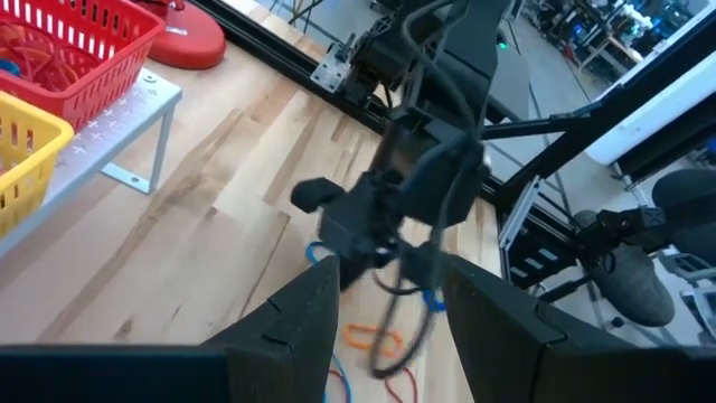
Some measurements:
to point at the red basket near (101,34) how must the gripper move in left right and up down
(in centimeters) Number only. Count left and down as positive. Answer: (20.0, -8.3)
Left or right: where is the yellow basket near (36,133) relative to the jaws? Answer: left
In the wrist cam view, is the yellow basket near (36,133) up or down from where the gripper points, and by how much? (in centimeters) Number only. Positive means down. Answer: -2.8
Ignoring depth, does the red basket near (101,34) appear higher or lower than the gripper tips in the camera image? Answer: higher
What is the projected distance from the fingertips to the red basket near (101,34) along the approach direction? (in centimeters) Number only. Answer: 19.1
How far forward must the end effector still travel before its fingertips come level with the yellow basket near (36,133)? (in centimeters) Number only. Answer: 8.0
